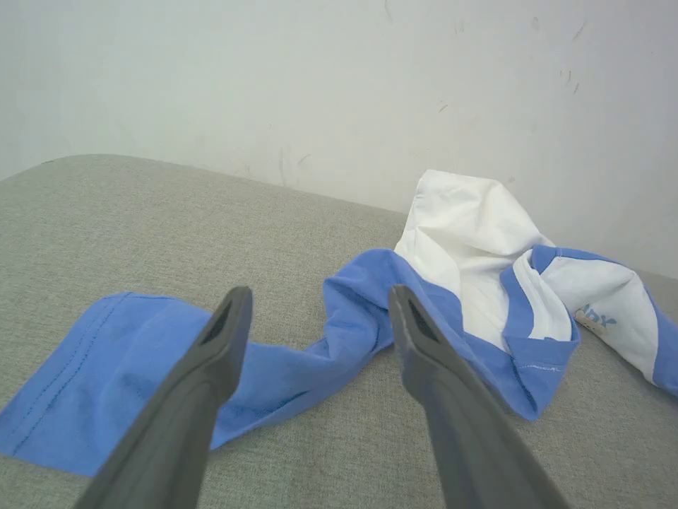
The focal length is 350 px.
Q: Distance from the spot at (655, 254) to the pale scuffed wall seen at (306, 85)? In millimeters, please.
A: 717
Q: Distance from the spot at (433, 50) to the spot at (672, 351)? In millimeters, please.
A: 448
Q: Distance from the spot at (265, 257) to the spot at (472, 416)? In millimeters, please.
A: 254
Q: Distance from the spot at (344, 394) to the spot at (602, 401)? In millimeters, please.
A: 186
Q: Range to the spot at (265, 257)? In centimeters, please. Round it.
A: 30
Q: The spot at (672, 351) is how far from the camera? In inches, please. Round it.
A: 10
